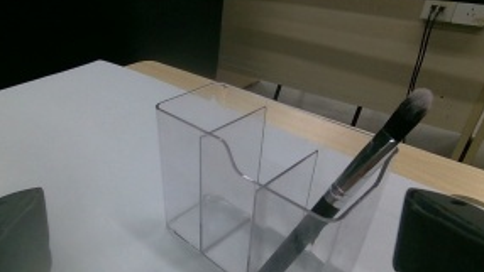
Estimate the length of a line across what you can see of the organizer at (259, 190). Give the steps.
True size ~ 13.3 cm
Edges: (161, 156), (360, 250)
Size in pixels = sqrt((360 - 161)**2 + (250 - 156)**2) = 220 px
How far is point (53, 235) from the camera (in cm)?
27.9
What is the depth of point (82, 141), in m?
0.396
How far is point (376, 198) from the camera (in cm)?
19.1
